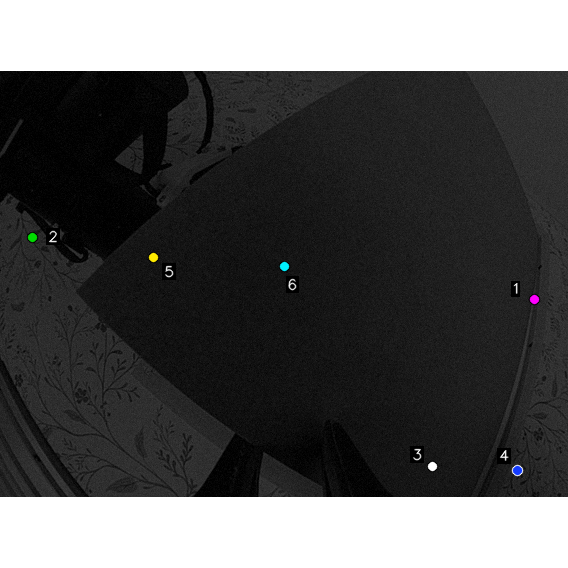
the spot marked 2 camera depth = 30.6 centimeters
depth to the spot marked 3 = 14.3 centimeters
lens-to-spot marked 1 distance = 29.8 centimeters
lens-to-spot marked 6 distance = 9.3 centimeters
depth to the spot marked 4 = 21.0 centimeters
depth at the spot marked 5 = 7.1 centimeters
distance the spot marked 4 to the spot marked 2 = 65.1 centimeters
